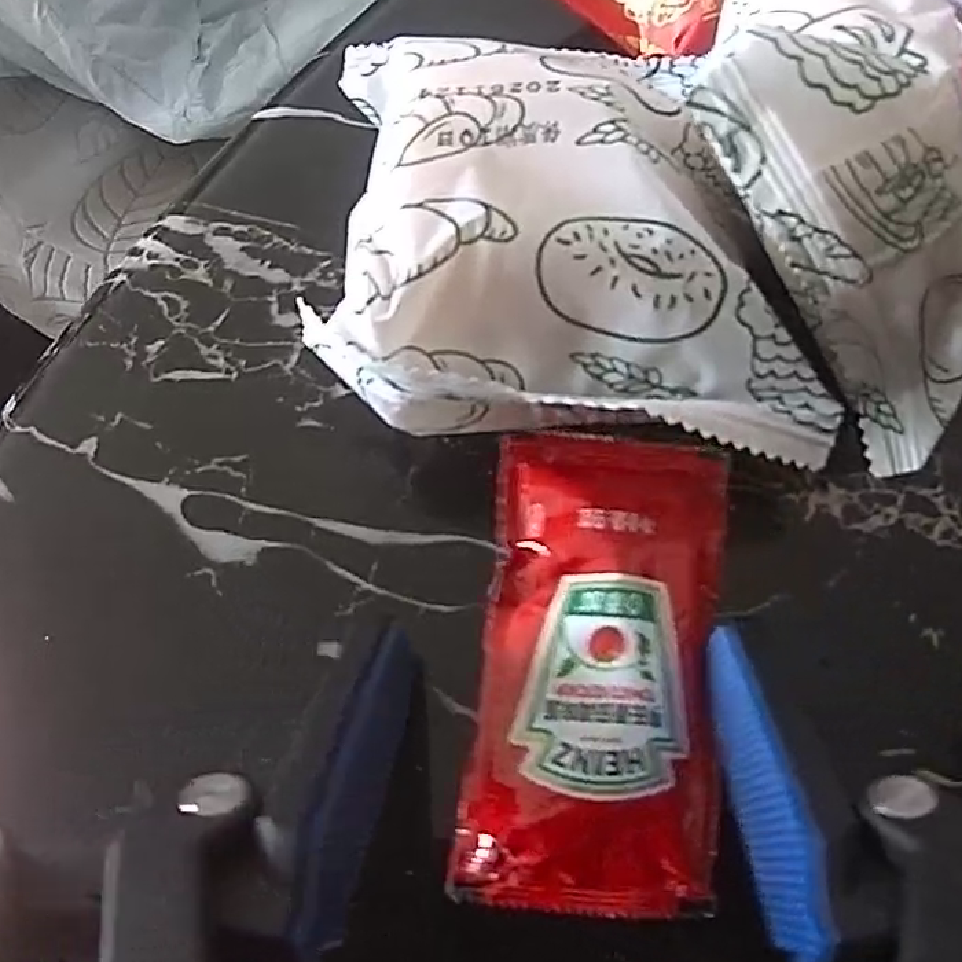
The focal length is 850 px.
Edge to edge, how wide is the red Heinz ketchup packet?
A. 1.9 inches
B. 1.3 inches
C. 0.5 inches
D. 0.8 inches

B

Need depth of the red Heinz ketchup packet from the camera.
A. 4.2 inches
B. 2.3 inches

A

